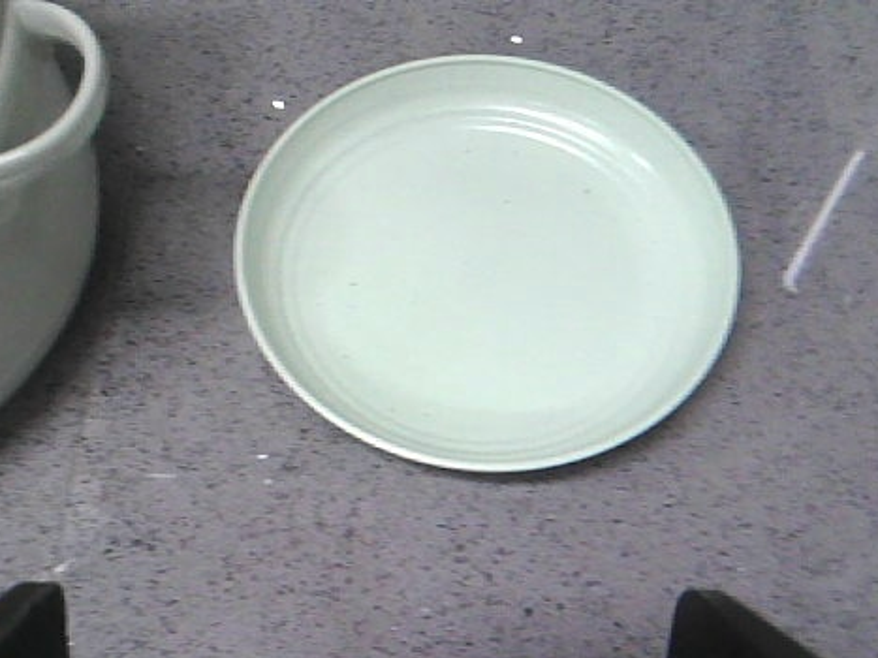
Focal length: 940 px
the plate at 486,258 depth estimate:
39 cm
the plate at 486,258 width estimate:
19 cm
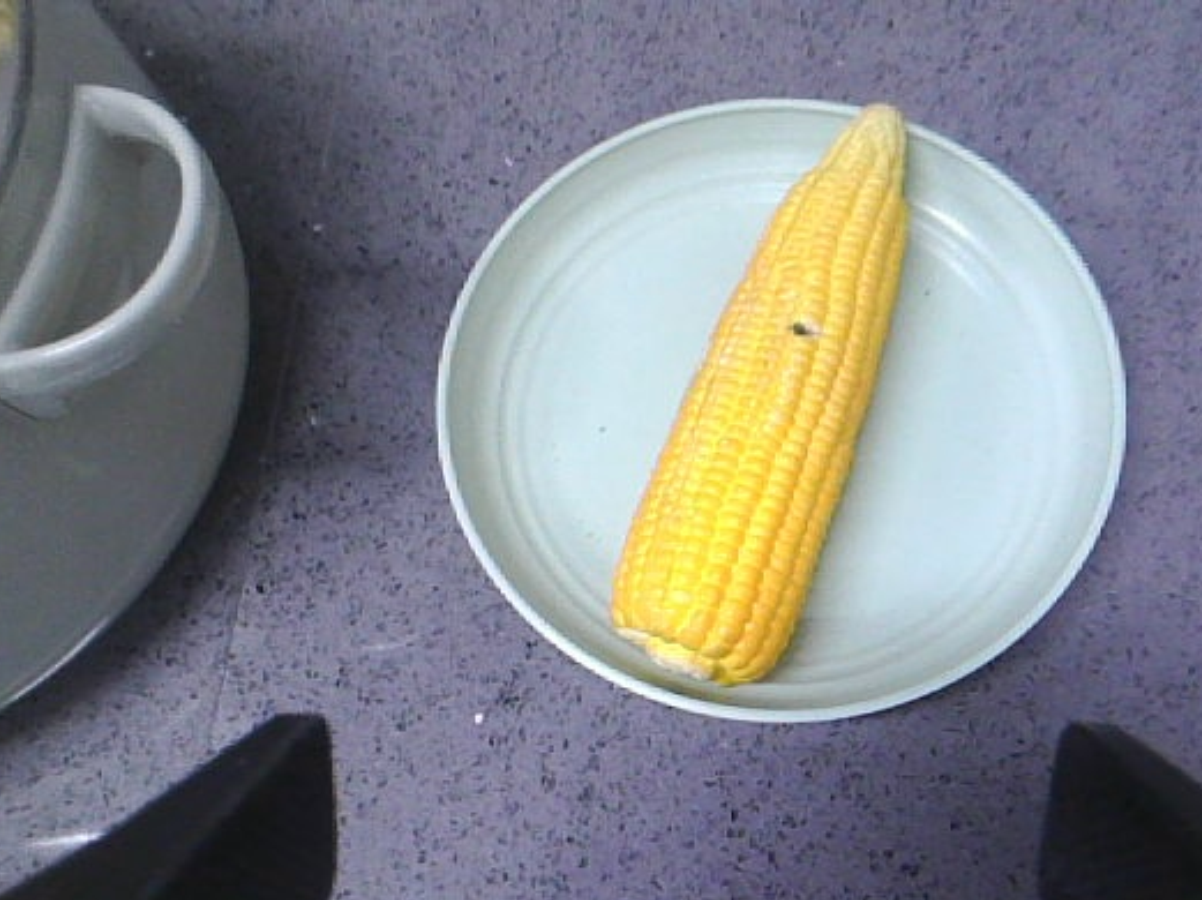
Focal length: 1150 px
the corn at 714,575 depth estimate:
29 cm
the corn at 714,575 width estimate:
5 cm
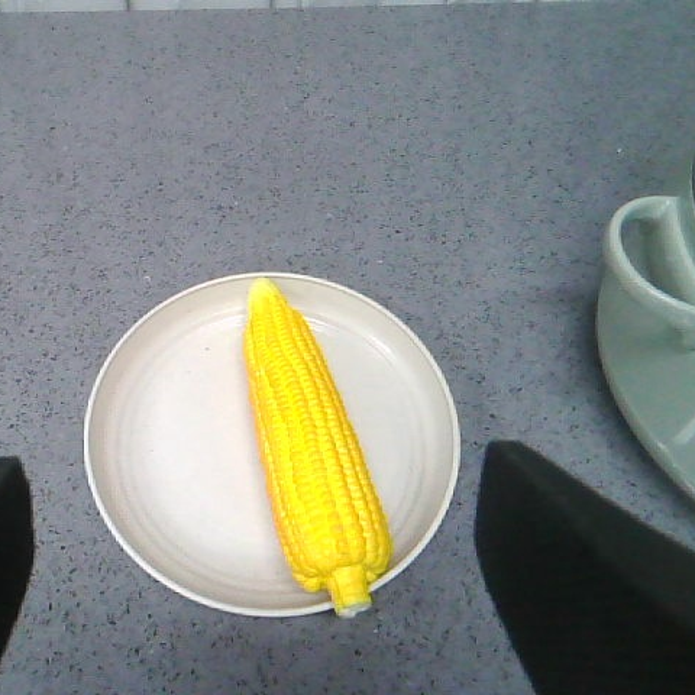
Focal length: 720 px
the corn at 332,527 depth estimate:
32 cm
